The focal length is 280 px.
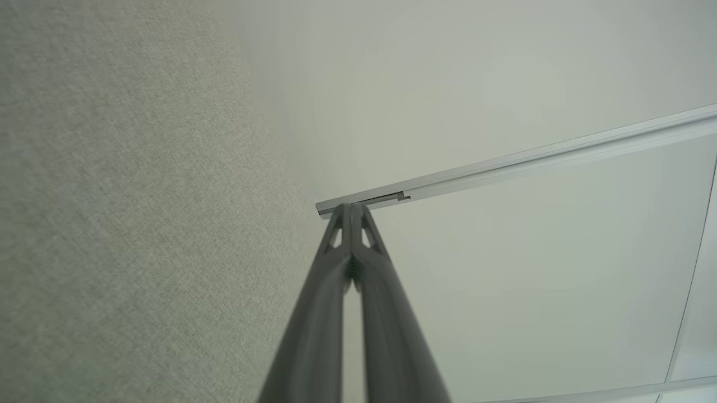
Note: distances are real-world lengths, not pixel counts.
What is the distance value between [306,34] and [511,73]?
45.0 cm

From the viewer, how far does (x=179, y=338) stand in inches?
6.40

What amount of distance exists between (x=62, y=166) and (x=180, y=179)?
67mm

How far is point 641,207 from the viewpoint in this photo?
0.636m

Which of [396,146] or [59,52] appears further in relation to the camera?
[396,146]

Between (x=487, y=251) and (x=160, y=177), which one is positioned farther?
(x=487, y=251)

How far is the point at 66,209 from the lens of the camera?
0.126 meters

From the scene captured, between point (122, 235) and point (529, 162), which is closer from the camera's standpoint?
point (122, 235)

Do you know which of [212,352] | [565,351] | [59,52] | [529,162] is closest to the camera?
[59,52]

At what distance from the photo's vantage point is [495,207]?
0.735 metres

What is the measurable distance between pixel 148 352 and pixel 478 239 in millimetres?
775

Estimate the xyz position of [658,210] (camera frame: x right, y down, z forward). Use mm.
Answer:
(716, 41, 628)

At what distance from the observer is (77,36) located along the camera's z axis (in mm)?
148

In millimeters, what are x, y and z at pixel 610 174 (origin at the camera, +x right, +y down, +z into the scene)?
(600, -45, 641)

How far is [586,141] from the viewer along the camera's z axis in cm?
64.4

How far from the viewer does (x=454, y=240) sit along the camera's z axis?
786mm

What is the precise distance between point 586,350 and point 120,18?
1.231 meters

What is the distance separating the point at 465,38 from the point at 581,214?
53.6 centimetres

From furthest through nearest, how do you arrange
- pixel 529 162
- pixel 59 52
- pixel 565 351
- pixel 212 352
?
1. pixel 565 351
2. pixel 529 162
3. pixel 212 352
4. pixel 59 52

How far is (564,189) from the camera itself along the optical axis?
69.0cm

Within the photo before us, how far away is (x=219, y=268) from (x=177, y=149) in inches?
3.69

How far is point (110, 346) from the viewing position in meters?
0.129

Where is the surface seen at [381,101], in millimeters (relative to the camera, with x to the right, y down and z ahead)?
(51, -212, 633)
